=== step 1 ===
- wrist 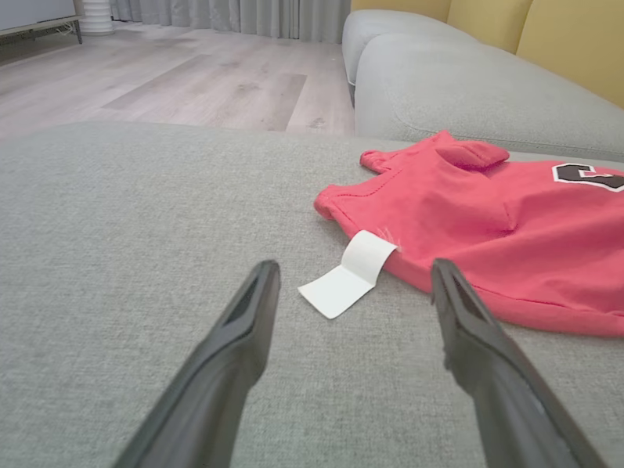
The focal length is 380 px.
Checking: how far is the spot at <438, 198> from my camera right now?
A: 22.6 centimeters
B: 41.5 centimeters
A
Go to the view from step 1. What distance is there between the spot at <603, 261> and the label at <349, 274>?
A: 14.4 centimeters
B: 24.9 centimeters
A
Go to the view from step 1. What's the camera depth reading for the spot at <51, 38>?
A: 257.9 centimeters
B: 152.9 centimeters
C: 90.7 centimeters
A
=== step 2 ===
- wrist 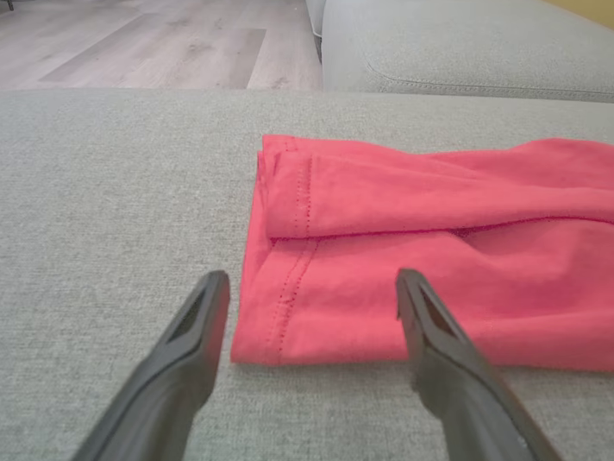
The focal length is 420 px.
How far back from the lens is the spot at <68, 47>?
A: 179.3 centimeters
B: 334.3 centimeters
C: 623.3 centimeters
A
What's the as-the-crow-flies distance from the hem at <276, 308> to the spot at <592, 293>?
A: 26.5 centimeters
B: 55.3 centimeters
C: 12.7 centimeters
C
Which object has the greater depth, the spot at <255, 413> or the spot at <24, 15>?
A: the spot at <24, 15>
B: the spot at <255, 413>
A
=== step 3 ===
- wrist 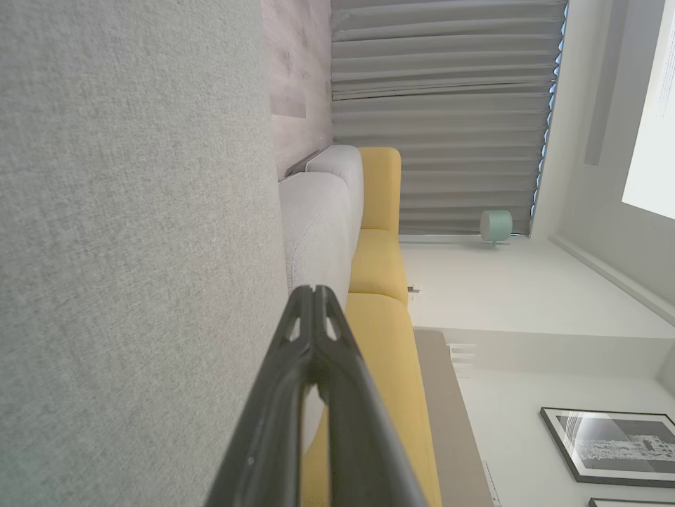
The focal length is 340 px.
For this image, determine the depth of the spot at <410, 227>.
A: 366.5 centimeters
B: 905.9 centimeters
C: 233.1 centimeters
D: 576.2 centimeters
A
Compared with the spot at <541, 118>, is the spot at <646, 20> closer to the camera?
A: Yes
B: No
A
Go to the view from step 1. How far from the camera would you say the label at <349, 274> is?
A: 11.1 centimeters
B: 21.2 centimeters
B
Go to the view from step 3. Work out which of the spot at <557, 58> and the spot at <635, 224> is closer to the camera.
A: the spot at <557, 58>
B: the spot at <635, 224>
B
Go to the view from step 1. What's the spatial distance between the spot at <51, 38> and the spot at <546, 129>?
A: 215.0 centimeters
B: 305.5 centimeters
B
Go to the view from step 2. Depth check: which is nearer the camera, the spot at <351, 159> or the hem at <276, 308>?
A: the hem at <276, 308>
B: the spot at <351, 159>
A
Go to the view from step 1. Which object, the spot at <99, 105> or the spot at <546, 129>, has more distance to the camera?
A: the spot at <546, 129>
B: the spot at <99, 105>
B
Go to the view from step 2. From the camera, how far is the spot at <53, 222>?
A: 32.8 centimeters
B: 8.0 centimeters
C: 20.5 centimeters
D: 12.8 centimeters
C
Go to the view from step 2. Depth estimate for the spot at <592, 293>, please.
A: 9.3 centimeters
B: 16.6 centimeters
B
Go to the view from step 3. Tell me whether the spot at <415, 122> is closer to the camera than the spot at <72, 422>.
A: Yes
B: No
B
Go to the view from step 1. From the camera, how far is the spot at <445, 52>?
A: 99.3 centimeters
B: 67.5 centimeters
A
